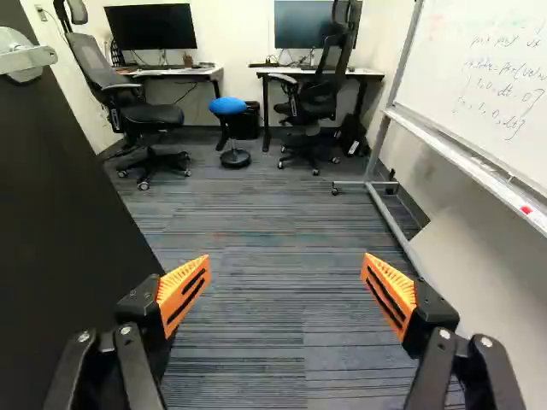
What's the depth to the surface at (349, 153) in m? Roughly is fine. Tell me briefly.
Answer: I'd say 2.2 meters.
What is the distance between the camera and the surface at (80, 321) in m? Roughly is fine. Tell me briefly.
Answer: Maybe 0.4 meters.
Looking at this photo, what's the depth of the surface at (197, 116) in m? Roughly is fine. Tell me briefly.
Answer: Its depth is about 2.7 meters.
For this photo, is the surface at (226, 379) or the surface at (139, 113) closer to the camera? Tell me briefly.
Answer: The nearer one is the surface at (226, 379).
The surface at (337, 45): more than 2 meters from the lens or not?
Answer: No
